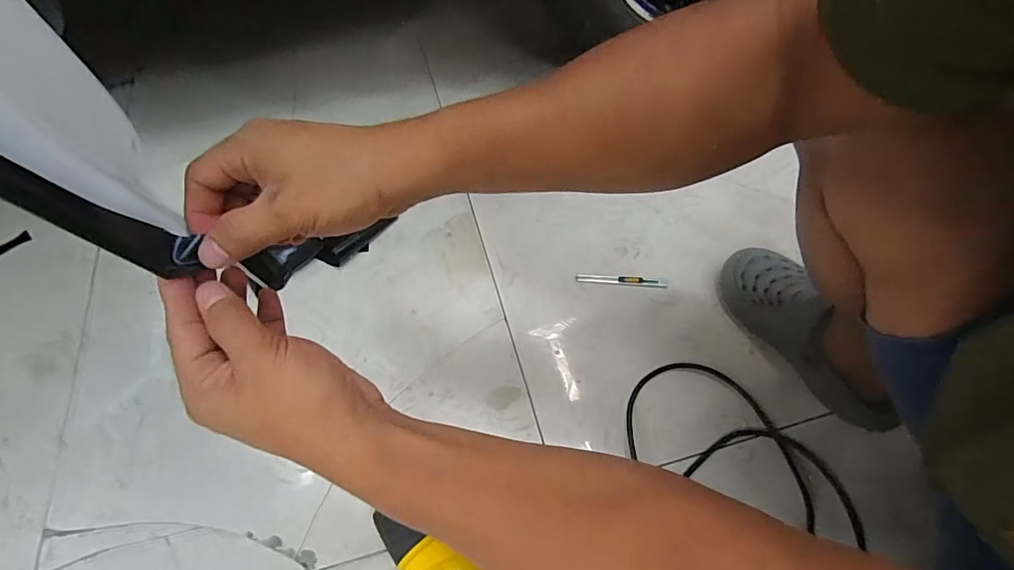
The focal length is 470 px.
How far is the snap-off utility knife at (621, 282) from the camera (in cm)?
70.5
